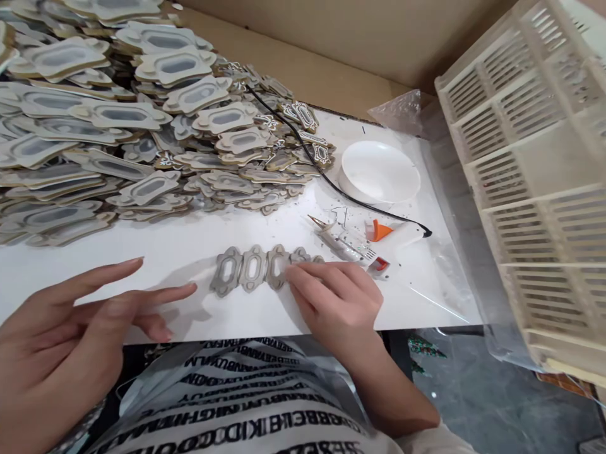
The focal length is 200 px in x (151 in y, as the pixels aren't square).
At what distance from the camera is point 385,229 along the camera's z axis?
254mm

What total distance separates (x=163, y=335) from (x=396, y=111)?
497mm

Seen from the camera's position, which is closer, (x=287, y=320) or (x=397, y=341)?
(x=287, y=320)

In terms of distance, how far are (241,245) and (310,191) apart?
5.02 inches

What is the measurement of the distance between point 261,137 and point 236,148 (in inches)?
1.33

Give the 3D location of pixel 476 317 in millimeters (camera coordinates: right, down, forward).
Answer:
(239, 166, 271)

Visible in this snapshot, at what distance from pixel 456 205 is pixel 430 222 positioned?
0.255 feet

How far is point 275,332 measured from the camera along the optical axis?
199mm

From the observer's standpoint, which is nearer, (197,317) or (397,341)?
(197,317)

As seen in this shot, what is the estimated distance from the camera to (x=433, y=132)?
354mm

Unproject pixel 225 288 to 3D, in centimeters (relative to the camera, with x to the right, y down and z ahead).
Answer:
(-7.3, 7.7, 19.0)

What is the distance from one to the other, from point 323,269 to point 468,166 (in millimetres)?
296

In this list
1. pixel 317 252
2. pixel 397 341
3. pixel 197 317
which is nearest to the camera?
pixel 197 317

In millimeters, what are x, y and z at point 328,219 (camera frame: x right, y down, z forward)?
(34, -13, 257)

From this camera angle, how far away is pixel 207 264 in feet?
0.658

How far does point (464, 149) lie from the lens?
28.7 cm

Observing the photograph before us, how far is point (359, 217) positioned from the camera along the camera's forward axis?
27.3 centimetres

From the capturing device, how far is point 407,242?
0.251 m

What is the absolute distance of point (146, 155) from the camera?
6.98 inches

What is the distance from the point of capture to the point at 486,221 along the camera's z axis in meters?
0.257

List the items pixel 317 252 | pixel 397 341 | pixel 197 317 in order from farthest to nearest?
pixel 397 341
pixel 317 252
pixel 197 317

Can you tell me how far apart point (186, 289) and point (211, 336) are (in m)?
0.087

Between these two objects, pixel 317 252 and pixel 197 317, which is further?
pixel 317 252
